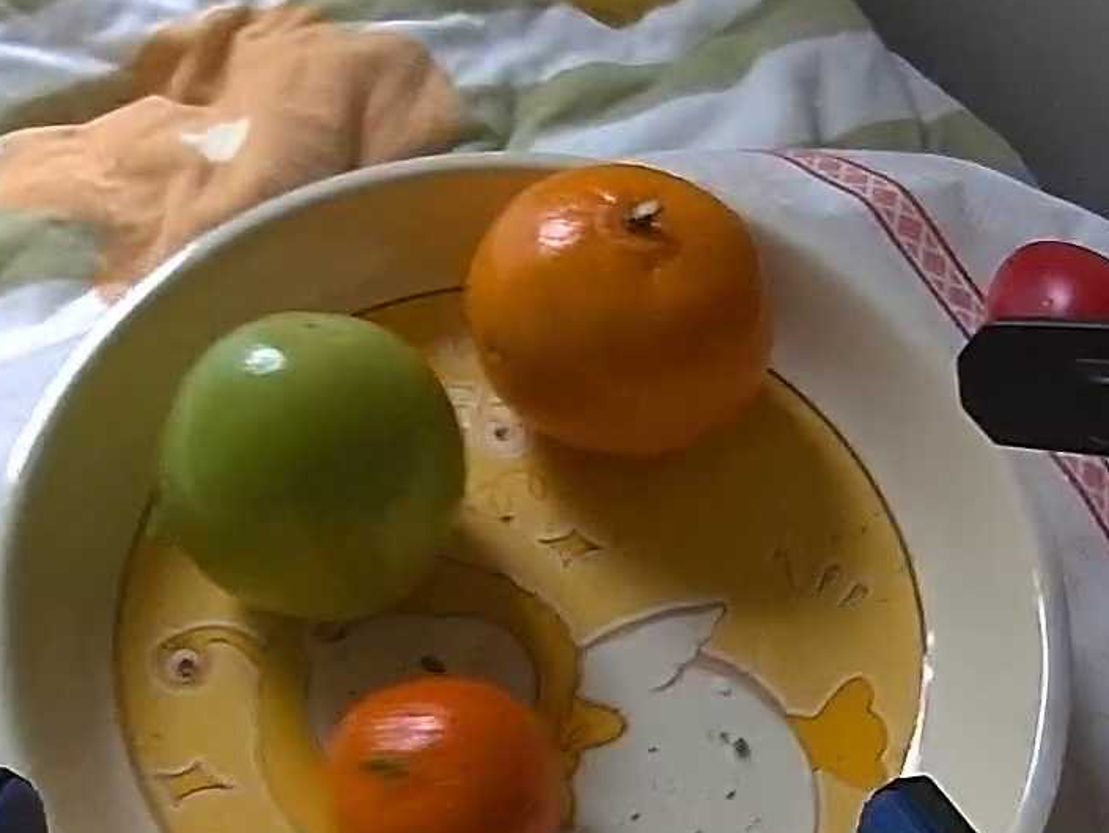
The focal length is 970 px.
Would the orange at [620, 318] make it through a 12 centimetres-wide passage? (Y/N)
Y
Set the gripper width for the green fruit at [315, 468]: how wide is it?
~5.1 centimetres
